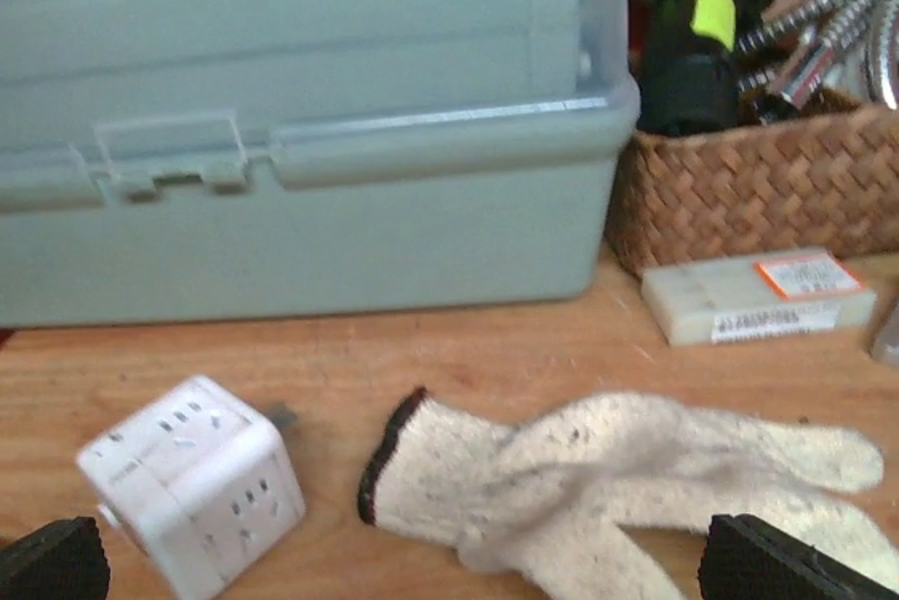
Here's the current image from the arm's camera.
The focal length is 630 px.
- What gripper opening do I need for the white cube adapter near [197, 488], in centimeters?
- 5.8 centimeters
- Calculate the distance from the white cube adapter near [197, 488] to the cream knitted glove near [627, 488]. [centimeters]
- 14.3 centimeters
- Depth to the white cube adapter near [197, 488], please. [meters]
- 0.210 meters
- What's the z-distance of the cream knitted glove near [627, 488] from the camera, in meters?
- 0.203 meters
